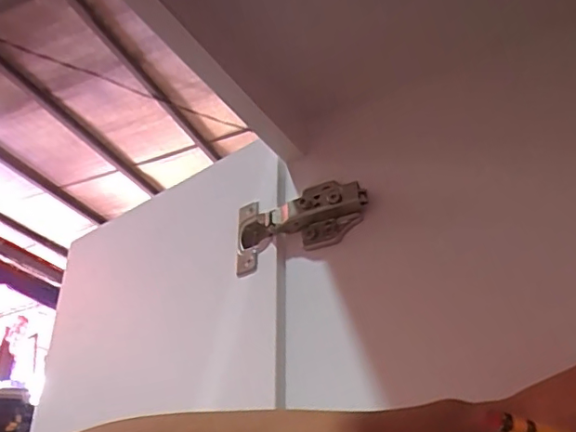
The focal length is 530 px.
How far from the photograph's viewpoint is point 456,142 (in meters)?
0.46

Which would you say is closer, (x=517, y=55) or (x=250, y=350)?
(x=517, y=55)

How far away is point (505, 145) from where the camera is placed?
1.540 ft

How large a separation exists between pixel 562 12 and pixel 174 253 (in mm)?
475

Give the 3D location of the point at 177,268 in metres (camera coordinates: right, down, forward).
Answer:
(-0.139, 0.066, 0.676)

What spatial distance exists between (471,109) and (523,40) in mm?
63

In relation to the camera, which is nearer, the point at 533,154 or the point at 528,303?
the point at 533,154

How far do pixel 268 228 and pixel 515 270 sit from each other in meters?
0.28

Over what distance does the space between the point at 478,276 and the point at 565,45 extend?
243mm

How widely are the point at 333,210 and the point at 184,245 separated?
0.30 m

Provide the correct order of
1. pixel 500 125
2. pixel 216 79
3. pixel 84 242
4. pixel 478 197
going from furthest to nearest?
pixel 84 242 → pixel 478 197 → pixel 500 125 → pixel 216 79

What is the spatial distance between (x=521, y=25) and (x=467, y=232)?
0.20 m

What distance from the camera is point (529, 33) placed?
410 mm

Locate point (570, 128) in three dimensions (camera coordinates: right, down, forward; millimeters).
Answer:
(247, -76, 465)

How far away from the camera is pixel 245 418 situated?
0.919 feet

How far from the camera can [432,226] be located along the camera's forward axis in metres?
0.51

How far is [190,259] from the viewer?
0.67 metres

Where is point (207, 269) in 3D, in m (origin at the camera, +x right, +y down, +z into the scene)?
(-0.102, 0.068, 0.677)

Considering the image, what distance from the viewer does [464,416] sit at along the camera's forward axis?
251mm

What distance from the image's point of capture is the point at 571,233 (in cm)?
52.7

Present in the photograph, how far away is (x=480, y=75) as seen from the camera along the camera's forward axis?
41.9 cm

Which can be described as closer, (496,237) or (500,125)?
(500,125)

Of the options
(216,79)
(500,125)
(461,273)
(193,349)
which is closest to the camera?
(216,79)
